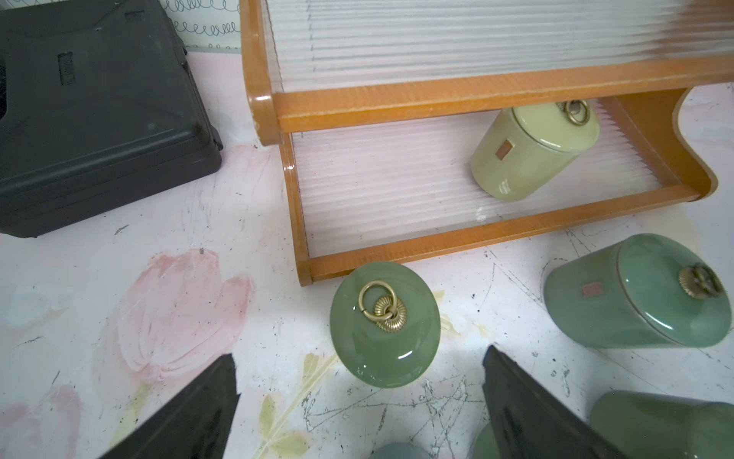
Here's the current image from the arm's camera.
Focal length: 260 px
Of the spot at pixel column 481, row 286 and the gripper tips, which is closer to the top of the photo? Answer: the spot at pixel column 481, row 286
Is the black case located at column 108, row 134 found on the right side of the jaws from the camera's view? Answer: no
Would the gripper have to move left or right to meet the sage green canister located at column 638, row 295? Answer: right
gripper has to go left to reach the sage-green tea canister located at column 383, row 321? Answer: no
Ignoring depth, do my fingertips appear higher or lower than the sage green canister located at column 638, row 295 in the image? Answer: lower
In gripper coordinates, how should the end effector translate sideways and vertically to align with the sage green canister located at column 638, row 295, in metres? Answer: right: 0.199 m; down: 0.039 m
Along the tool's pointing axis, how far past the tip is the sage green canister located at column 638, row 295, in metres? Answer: 0.081 m
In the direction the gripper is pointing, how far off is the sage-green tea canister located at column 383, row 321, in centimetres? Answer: 5.3 cm
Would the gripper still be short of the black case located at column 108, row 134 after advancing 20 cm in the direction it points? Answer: no
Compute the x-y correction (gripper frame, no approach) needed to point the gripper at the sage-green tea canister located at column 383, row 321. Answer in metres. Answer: right: 0.013 m; down: 0.033 m
